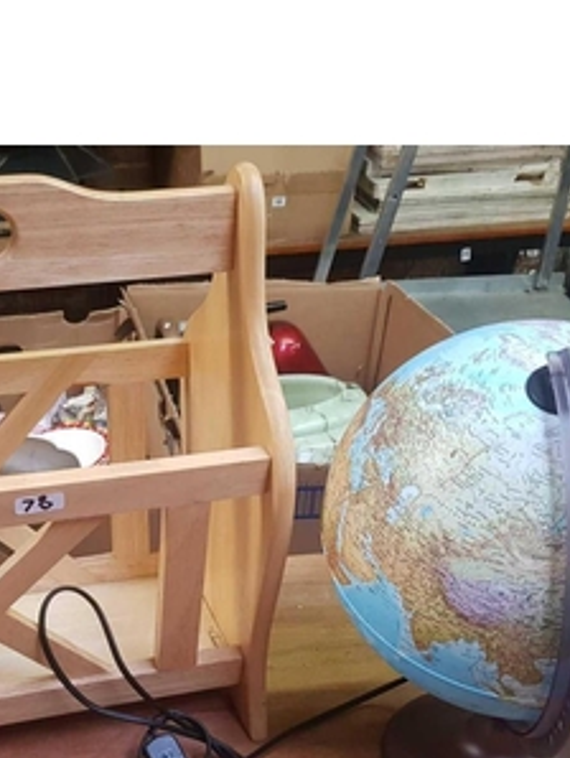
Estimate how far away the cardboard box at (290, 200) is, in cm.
204.3
